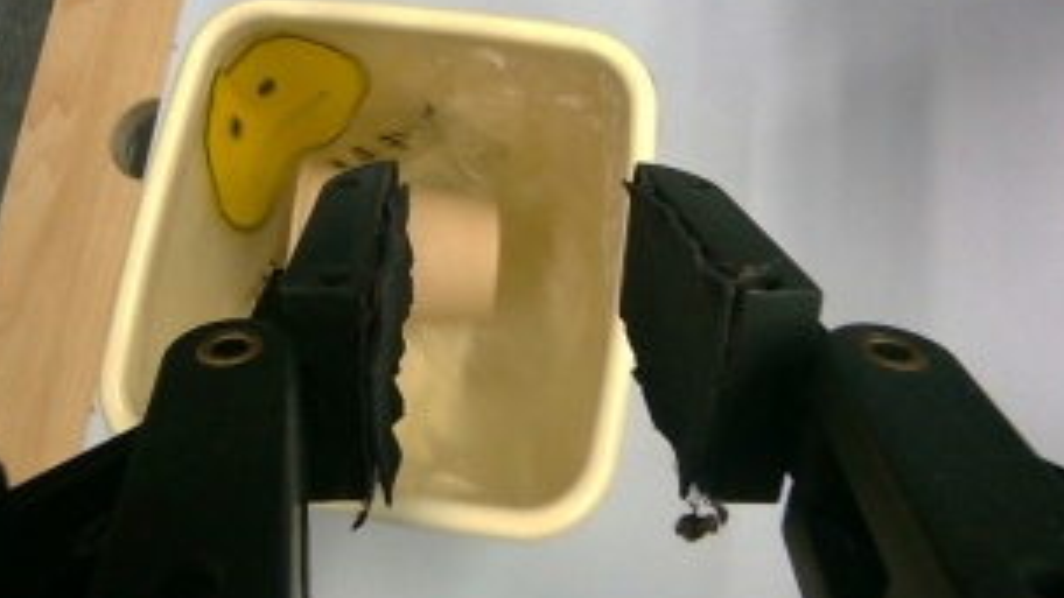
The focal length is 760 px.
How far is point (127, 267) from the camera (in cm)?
23.7
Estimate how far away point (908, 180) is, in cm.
35.8
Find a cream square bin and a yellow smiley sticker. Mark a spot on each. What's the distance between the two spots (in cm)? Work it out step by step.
Cream square bin: at (509, 106), depth: about 30.1 cm
Yellow smiley sticker: at (292, 89), depth: about 29.8 cm
Gap in the image plane: about 8.6 cm
Depth gap = 30.1 - 29.8 = 0.3 cm
Straight-line distance = sqrt(gap in the image plane^2 + depth gap^2) = sqrt(8.6^2 + 0.3^2) = 8.6 cm
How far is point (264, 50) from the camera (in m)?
0.276
